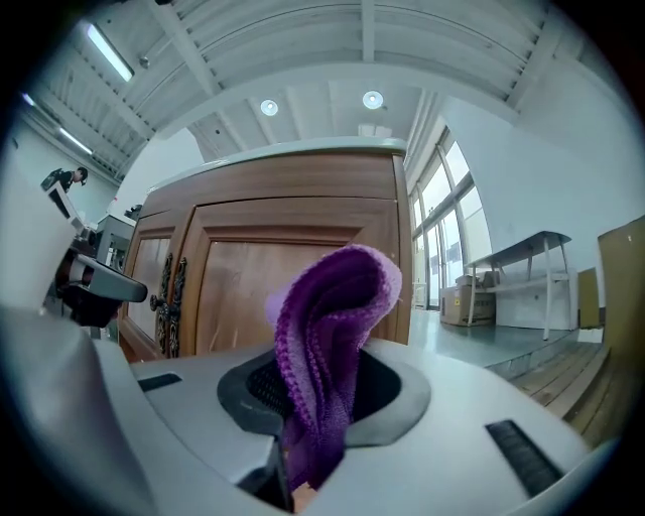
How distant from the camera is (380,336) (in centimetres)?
11.6

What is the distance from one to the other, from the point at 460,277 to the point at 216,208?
7.443 ft

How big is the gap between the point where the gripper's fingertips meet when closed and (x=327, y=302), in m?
0.041

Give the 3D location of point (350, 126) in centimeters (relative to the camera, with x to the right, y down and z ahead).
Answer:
(72.9, -394.9, 356.1)

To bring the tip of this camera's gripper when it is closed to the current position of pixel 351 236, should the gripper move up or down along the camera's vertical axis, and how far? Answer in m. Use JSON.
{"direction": "up", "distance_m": 0.077}

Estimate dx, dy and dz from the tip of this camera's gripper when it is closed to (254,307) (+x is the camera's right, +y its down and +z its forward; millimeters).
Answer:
(-66, -5, 38)

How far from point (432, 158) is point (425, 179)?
0.715 metres

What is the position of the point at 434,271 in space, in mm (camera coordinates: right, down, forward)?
(2826, 258, 3435)

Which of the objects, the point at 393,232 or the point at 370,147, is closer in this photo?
the point at 393,232

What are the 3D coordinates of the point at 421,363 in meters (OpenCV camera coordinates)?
(0.048, 0.050, 0.060)

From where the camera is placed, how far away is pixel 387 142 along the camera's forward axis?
0.505ft

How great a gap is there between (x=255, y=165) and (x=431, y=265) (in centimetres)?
452.6

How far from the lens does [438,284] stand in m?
3.212

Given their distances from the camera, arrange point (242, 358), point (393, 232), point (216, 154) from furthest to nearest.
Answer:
1. point (216, 154)
2. point (393, 232)
3. point (242, 358)

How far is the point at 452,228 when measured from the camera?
112.49 inches

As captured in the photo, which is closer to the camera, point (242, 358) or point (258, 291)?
point (242, 358)

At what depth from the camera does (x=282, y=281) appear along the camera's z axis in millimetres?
147

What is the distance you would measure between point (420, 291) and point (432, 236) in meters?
1.574

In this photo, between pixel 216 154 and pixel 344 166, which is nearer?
pixel 344 166

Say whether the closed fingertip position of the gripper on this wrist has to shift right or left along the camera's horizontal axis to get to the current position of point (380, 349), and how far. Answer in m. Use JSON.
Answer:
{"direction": "right", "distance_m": 0.039}

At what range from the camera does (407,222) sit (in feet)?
0.446

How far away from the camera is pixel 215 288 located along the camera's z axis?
15.6 cm

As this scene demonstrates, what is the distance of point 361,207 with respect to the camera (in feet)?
0.478

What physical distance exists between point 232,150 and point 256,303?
6610 millimetres

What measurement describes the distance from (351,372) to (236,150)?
6.665 m

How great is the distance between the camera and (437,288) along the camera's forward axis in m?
3.237

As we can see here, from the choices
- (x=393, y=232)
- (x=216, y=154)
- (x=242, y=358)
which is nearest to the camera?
(x=242, y=358)
